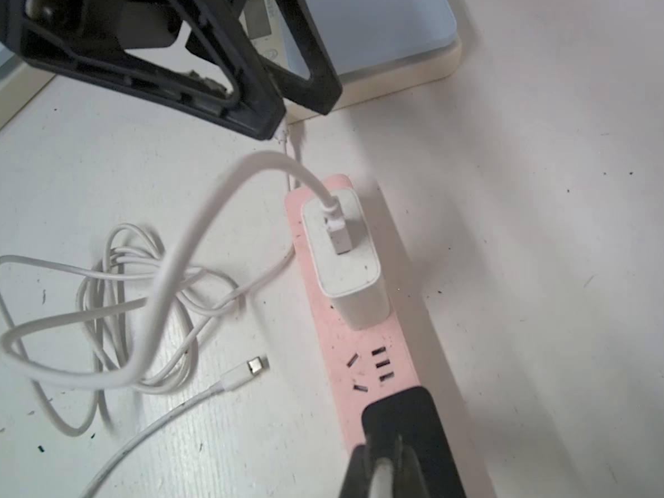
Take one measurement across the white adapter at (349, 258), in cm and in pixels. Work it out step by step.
Physical size: about 2.6 cm
Opposite edges: (315, 269), (376, 251)
Size in the image = sqrt((376 - 315)^2 + (269 - 251)^2) = 64 px
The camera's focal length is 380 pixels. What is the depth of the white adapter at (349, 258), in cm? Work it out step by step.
Distance = focal length * physical size / size in the image = 380 * 2.6 / 64 = 15.4 cm
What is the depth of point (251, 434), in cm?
21.4
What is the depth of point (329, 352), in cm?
19.9
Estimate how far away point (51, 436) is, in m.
0.222
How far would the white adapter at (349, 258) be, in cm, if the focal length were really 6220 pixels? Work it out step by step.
Distance = focal length * physical size / size in the image = 6220 * 2.6 / 64 = 252.7 cm
